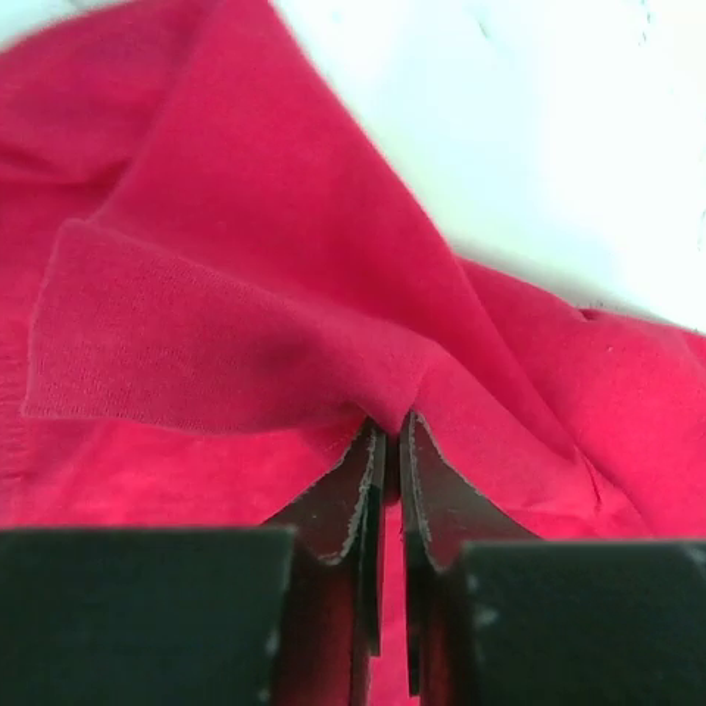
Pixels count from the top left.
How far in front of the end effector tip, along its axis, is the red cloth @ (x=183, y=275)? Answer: about 3.4 cm
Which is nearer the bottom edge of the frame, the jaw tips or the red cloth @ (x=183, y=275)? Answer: the jaw tips
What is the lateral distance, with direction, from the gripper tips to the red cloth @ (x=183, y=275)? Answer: left: 5.6 cm
